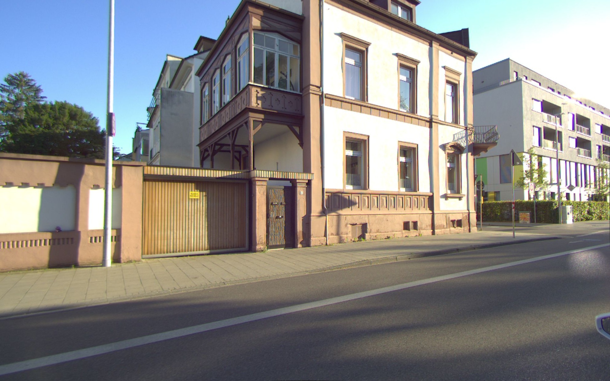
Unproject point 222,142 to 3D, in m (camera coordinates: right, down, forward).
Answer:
(-4.06, -2.34, 15.03)

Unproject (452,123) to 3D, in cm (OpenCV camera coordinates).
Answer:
(757, -350, 1635)

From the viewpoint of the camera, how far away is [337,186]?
12.1 meters

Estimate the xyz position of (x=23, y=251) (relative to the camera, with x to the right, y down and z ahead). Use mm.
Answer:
(-6419, 1285, 7070)

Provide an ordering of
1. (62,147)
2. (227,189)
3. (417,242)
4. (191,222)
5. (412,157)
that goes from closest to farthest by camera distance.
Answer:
(191,222) < (227,189) < (417,242) < (412,157) < (62,147)

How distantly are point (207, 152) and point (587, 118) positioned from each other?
5199 cm

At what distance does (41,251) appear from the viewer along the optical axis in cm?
728

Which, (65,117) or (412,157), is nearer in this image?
(412,157)

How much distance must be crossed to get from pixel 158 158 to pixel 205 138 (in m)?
6.11

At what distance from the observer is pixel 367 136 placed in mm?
12975

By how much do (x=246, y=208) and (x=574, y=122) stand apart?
171ft

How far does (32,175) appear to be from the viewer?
7.20 m

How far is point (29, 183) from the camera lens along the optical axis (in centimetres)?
717

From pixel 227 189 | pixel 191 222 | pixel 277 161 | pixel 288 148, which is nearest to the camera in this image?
pixel 191 222

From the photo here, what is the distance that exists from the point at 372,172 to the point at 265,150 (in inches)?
199

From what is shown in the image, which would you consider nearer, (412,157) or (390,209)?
(390,209)

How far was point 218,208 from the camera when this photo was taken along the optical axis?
9.99 metres

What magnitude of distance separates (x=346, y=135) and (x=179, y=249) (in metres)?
7.30

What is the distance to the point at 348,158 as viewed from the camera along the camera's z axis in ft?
48.9

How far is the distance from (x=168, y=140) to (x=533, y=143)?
36224mm

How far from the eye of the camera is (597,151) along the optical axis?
146 ft

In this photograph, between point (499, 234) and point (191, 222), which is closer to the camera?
point (191, 222)

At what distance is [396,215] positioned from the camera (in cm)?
1373
